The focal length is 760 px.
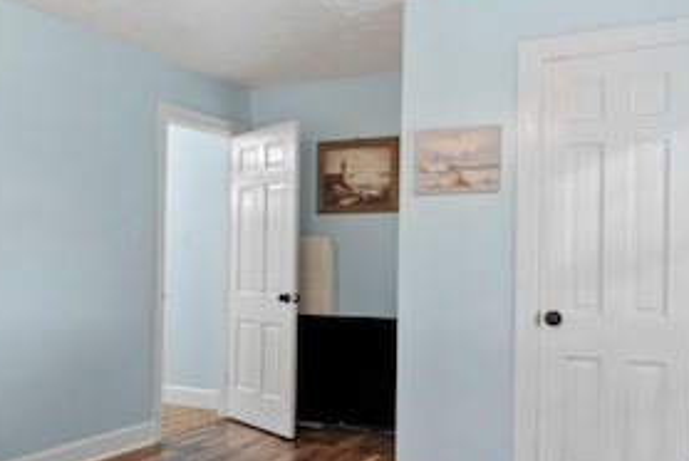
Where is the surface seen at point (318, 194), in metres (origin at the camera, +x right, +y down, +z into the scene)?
(-0.22, -0.26, 5.73)

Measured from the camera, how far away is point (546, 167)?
3624mm

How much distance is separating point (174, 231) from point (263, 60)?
1.93 metres

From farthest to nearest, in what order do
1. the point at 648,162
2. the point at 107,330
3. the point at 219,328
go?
1. the point at 219,328
2. the point at 107,330
3. the point at 648,162

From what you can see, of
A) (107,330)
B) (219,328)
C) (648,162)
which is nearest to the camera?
(648,162)

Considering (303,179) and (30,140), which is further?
(303,179)

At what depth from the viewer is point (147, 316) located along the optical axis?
4.62m

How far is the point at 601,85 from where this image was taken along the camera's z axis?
357cm

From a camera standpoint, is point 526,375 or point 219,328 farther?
point 219,328

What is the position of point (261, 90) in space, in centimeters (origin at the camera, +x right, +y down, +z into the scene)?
(-66, -107, 584)

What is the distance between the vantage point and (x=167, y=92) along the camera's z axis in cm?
486

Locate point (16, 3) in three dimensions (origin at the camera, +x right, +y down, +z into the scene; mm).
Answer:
(-1674, -1153, 3727)

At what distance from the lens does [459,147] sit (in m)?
3.78

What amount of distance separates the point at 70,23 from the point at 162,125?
925 millimetres

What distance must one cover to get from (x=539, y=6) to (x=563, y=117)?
53cm

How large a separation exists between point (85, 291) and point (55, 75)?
3.92 feet

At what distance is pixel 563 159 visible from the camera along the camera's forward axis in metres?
3.60

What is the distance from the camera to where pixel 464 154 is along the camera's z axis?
3.77 metres

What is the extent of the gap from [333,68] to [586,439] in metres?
2.96

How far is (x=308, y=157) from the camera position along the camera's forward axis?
579cm

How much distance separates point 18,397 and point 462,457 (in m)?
2.23

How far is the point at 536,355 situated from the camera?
11.8ft

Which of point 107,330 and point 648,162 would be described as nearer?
point 648,162
